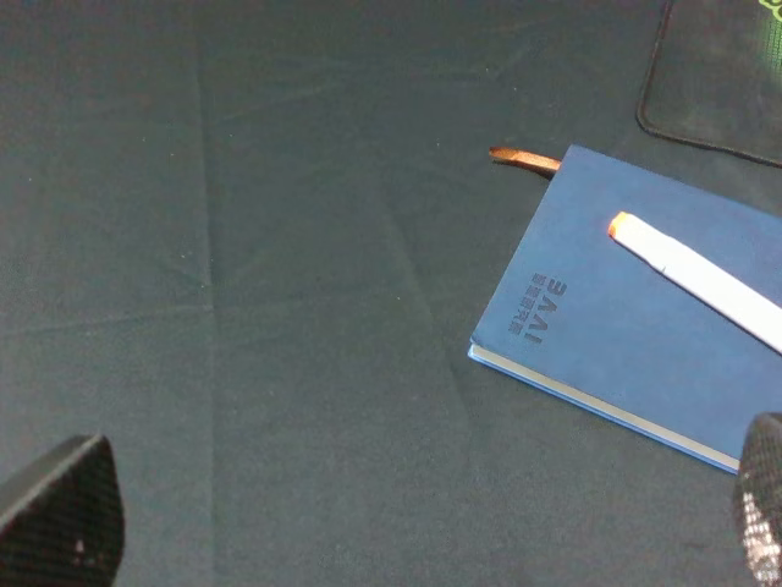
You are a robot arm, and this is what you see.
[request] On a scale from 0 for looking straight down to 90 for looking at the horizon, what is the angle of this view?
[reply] Approx. 32 degrees.
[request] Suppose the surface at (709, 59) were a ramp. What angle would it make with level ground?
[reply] Approx. 0 degrees.
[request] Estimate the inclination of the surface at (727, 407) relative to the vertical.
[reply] Approx. 85 degrees.
